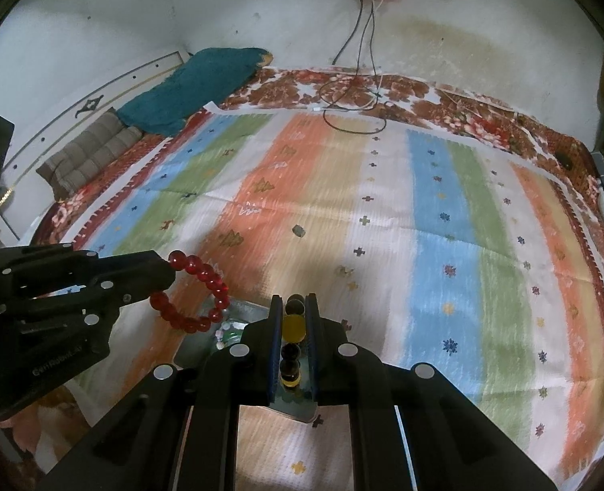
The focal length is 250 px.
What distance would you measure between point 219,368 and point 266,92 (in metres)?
0.92

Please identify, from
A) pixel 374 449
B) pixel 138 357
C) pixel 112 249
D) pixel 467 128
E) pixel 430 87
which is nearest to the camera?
pixel 374 449

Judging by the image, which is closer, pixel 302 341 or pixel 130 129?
pixel 302 341

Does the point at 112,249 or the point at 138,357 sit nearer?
the point at 138,357

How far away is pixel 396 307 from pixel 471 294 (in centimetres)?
12.2

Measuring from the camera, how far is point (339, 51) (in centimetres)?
75.5

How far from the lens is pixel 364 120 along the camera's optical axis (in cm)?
61.0

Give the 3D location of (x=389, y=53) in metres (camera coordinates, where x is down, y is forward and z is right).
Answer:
(-0.734, 0.688, 0.339)

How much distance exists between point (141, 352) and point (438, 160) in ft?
2.18

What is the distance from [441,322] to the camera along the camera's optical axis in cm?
26.5

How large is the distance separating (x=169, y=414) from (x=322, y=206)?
37.6 cm

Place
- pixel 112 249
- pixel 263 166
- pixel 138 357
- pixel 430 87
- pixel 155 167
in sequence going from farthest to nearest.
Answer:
1. pixel 430 87
2. pixel 155 167
3. pixel 263 166
4. pixel 112 249
5. pixel 138 357

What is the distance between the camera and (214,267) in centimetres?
33.0

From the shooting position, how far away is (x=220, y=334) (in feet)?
0.86

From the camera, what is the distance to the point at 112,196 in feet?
1.55

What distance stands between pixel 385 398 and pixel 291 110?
2.501ft

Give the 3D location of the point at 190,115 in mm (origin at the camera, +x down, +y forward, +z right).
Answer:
(-427, 672, -364)

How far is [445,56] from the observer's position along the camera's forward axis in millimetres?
602

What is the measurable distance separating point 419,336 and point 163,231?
429 millimetres

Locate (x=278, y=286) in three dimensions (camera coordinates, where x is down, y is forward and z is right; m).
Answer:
(0.053, 0.316, -0.031)

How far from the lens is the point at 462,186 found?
0.43m

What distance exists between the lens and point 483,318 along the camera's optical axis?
10.23 inches

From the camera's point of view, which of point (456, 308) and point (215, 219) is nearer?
point (456, 308)
